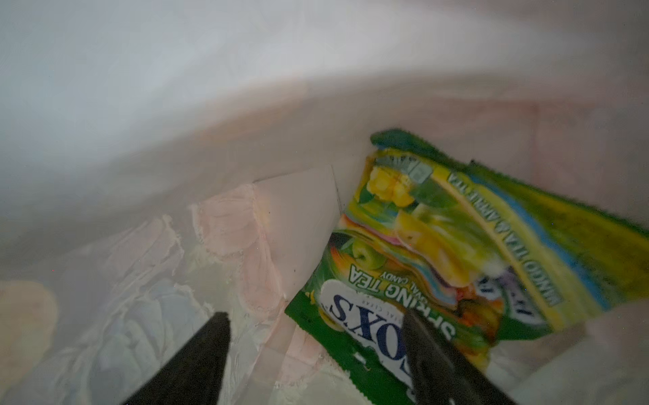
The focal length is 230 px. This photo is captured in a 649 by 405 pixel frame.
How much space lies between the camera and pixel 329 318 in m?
0.169

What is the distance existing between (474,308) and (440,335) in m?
0.065

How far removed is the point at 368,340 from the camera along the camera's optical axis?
0.505ft

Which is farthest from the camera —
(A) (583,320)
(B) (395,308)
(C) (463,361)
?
(B) (395,308)

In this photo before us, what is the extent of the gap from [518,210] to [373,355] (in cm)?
12.2

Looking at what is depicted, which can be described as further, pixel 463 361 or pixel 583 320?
pixel 583 320

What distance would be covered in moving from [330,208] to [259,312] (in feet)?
0.301

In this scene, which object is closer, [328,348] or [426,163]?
[426,163]

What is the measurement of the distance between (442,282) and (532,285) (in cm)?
3.8

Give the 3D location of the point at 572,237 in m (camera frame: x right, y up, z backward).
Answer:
(0.109, -0.018, -0.096)

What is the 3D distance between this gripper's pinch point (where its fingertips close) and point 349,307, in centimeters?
7.1

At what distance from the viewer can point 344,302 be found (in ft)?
0.518

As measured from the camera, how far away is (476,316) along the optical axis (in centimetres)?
12.1

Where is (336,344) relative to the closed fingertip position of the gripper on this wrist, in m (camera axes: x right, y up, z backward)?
(0.017, -0.053, -0.070)

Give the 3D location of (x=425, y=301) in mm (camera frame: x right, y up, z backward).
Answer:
(66, -62, -136)

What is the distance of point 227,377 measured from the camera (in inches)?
5.18

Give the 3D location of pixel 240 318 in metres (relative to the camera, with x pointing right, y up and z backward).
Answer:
(-0.050, -0.079, -0.152)

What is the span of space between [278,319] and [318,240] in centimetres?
6.8

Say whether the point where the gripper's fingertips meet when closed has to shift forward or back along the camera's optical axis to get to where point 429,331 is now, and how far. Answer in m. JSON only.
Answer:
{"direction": "back", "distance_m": 0.018}

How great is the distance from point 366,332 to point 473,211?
3.95 inches

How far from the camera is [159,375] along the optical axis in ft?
0.206

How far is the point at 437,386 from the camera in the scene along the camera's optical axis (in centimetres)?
7.5

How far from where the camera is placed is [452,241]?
12.0 centimetres

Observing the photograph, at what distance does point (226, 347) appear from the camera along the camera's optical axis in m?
0.093

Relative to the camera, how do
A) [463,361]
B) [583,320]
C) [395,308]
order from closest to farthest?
[463,361] → [583,320] → [395,308]

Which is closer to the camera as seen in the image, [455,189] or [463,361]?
[463,361]

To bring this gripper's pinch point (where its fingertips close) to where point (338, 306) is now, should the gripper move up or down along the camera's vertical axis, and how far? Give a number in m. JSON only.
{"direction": "down", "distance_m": 0.026}
